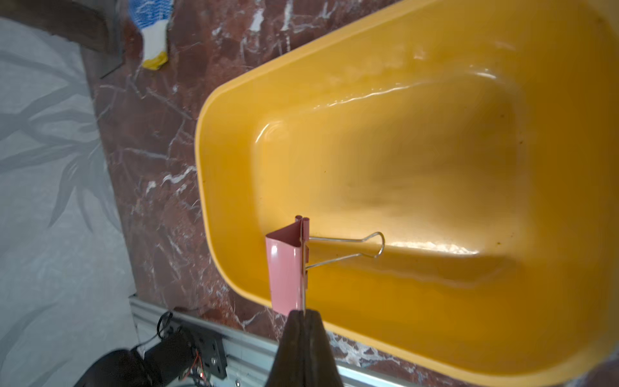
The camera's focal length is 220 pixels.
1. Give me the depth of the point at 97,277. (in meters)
about 0.549 m
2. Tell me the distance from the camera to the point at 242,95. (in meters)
about 0.171 m
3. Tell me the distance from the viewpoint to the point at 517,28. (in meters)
about 0.100 m
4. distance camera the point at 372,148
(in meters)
about 0.172 m
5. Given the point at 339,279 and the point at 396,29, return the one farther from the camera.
the point at 339,279
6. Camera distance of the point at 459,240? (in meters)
about 0.148 m
